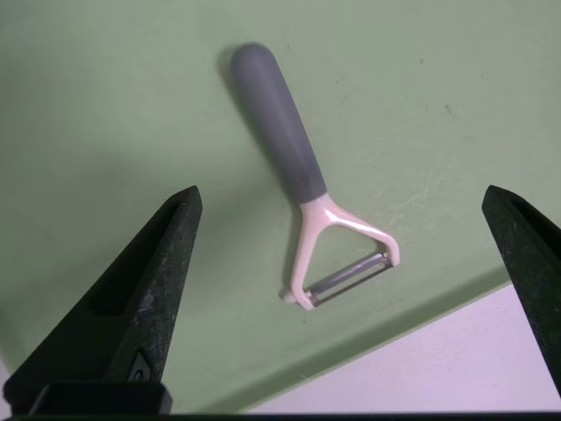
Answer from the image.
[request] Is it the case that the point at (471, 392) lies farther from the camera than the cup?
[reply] No cup in this image.
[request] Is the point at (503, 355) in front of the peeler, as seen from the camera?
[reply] Nope.
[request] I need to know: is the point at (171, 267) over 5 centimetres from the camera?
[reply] Yep.
